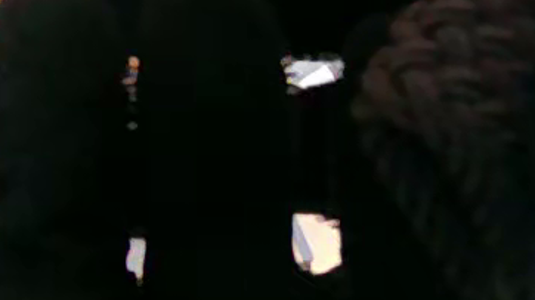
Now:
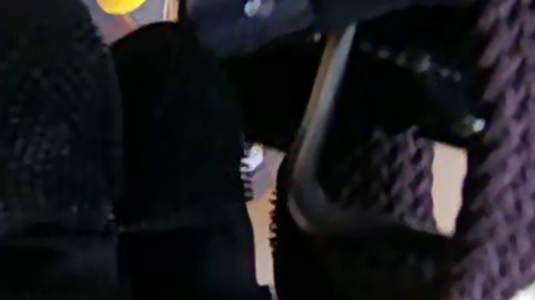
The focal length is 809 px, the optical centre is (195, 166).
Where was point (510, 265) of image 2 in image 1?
moved
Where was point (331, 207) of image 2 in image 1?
moved
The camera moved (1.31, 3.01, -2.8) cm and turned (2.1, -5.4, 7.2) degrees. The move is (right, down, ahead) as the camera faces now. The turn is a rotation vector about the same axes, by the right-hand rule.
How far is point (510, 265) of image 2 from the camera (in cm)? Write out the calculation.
In image 1: it moved, so can't triangulate
Depth by eye ~ 10.9 cm
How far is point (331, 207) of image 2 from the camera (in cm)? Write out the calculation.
In image 1: it moved, so can't triangulate
Depth by eye ~ 11.7 cm
